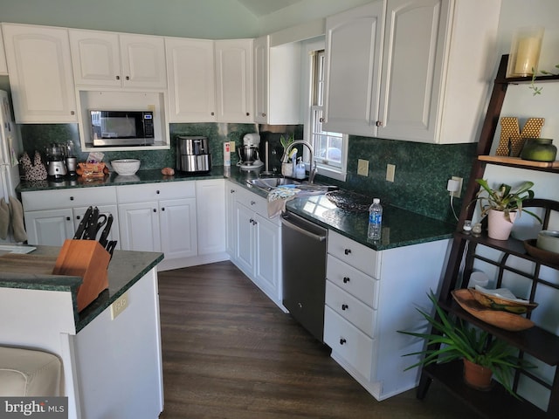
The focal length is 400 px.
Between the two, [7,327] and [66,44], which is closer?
[7,327]

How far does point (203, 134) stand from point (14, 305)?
3.25 metres

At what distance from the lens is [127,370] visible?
1.71 m

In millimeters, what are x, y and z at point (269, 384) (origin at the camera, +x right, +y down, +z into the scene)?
(-59, 1027, 2355)

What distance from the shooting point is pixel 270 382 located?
2.37m

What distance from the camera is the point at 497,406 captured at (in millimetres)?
1915

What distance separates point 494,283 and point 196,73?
3.14 metres

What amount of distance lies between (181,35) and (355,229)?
115 inches

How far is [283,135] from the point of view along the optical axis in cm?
392

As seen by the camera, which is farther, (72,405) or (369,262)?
(369,262)

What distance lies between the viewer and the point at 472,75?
2.00 meters

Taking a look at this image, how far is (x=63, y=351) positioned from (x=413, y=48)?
6.76 feet

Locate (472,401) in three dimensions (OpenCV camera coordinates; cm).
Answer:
(93, 93, 194)

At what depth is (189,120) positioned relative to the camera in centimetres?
396

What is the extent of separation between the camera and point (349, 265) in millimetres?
2244

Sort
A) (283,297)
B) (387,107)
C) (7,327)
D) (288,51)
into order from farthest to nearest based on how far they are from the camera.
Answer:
(288,51)
(283,297)
(387,107)
(7,327)

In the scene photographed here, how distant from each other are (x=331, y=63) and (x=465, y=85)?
1001mm

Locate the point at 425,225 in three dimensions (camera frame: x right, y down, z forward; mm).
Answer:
(850, 94, 2336)

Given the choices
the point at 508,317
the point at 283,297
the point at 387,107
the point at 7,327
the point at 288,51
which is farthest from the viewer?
the point at 288,51

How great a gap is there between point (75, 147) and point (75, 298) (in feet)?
9.78

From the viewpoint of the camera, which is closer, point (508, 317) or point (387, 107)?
point (508, 317)

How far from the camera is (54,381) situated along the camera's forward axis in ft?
4.13

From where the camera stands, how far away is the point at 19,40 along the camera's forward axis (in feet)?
10.6
